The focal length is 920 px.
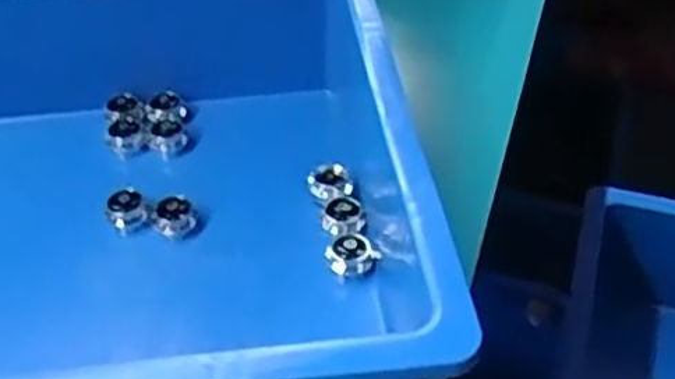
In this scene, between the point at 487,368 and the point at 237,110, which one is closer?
the point at 237,110

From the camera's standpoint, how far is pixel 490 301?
1041 mm

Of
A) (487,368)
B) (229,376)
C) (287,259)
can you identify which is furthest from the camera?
(487,368)

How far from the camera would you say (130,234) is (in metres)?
0.511

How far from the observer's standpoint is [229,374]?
33.9cm

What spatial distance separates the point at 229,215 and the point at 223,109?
0.097 meters

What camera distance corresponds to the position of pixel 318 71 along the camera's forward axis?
1.977 ft

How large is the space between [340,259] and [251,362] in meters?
0.147

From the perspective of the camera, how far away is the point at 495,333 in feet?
3.497

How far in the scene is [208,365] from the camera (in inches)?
13.43

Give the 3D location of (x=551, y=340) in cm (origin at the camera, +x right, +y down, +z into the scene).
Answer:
(24.3, 17.2, 103.7)

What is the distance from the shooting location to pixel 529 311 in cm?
102.6

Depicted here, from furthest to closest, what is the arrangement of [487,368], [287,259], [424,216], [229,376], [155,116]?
1. [487,368]
2. [155,116]
3. [287,259]
4. [424,216]
5. [229,376]

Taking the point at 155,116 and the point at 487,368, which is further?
the point at 487,368

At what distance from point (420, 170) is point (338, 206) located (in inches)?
4.05

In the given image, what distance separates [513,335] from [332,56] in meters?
0.567

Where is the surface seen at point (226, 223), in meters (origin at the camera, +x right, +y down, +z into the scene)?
(-0.063, 0.019, 0.521)

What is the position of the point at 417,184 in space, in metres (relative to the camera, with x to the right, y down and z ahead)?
(0.036, -0.002, 0.413)

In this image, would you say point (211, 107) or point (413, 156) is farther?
point (211, 107)

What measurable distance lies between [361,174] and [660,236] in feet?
1.068

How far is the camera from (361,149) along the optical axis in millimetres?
536

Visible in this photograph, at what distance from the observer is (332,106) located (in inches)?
23.62

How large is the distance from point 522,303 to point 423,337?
70.6 cm
